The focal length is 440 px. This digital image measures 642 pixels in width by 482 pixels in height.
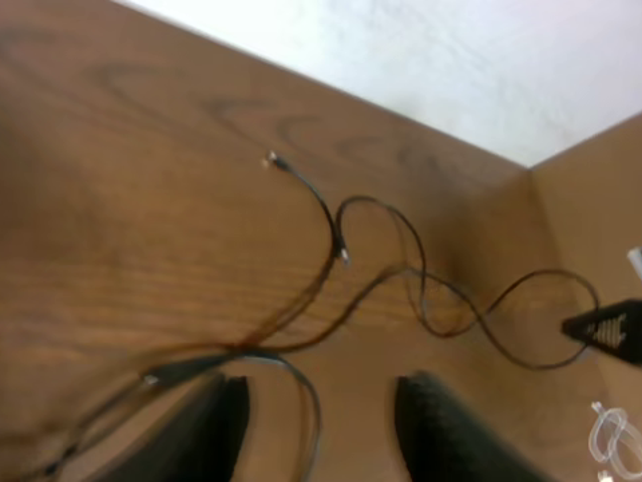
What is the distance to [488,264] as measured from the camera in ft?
2.51

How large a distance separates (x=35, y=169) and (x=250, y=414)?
262mm

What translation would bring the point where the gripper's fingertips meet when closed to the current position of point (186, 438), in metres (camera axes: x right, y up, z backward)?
(-0.019, 0.004, 0.031)

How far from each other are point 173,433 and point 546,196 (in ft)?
3.80

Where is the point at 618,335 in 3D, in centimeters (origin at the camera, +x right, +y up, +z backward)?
(30.2, -9.6, -43.6)

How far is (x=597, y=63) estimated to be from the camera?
733mm

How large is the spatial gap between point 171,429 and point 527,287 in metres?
0.88

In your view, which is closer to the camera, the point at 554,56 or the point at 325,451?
the point at 325,451

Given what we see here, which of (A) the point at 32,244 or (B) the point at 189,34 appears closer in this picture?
(A) the point at 32,244

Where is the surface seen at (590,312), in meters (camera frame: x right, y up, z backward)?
(0.293, -0.078, -0.468)

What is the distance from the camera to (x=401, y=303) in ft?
1.85

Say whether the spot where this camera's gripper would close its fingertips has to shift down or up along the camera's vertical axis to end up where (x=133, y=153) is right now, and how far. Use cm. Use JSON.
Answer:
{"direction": "up", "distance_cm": 11.2}

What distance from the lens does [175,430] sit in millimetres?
67

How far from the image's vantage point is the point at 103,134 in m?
0.38

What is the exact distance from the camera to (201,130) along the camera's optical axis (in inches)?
17.64

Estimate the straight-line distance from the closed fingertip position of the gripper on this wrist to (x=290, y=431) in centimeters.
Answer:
33.0

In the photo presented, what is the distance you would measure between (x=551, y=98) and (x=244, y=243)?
68.1 cm

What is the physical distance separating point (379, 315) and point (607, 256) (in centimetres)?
70.9

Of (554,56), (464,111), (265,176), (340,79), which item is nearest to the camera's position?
(265,176)

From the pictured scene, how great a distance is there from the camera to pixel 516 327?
0.75 meters

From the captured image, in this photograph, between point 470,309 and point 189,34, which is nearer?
point 189,34

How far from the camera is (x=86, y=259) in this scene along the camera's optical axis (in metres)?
0.33

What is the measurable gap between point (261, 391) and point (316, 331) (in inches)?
3.57

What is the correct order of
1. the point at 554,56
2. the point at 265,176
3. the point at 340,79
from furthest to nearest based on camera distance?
the point at 554,56
the point at 340,79
the point at 265,176

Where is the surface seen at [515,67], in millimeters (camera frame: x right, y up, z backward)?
(314, 280, -696)

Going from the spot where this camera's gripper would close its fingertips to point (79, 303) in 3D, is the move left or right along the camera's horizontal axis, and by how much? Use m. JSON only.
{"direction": "left", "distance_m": 0.177}

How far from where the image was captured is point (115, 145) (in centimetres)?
38.0
